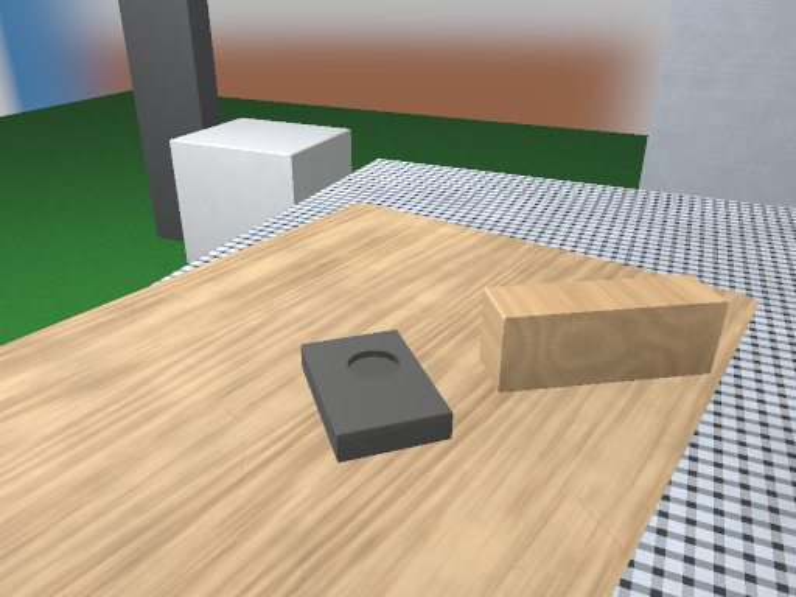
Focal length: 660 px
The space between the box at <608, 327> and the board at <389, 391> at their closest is 1.7 inches.
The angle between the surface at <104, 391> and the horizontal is 0 degrees.
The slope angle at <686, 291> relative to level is 0 degrees.
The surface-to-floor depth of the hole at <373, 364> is 0.2 inches.
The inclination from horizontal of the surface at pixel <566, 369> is 90 degrees.
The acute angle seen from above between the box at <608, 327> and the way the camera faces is 80 degrees.
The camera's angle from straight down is 63 degrees.
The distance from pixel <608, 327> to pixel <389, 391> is 5.3 inches.
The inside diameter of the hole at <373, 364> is 1.2 inches.
